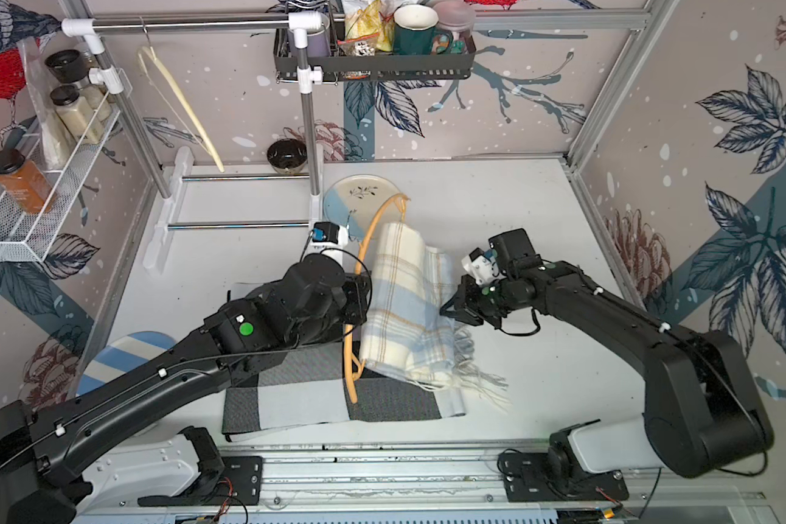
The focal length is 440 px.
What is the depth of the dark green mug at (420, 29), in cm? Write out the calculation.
Real span ≈ 11.0 cm
Opposite edges: (392, 29), (448, 29)
Span in the image = 448 - 392 = 56 px
Distance = focal length · real span / span in the image = 440 · 11.0 / 56 = 86.4 cm
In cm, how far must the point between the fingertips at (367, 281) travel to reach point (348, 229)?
11.4
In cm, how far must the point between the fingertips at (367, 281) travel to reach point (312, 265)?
21.4
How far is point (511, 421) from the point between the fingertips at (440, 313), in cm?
22.6
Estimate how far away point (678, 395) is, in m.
0.433
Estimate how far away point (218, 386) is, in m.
0.481
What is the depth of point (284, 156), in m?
1.207
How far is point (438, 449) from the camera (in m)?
0.784
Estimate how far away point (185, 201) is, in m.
1.156
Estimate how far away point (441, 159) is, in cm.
126.5
